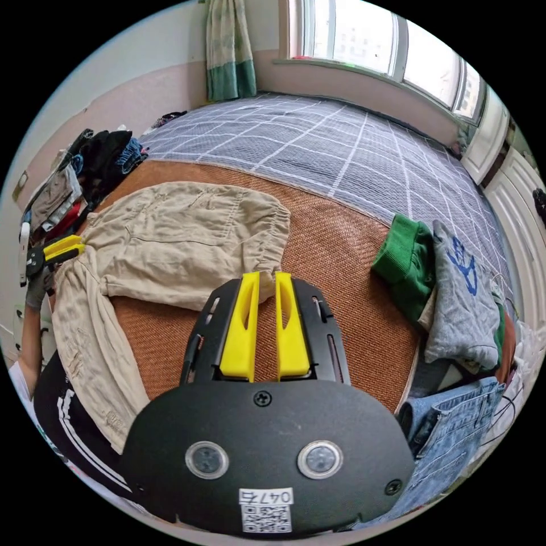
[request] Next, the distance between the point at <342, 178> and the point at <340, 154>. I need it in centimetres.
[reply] 13.8
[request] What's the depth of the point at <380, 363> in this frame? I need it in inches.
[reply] 6.4
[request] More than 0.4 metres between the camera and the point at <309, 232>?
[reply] nope
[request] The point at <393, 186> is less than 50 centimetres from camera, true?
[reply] yep
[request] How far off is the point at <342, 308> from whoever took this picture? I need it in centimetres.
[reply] 19.3
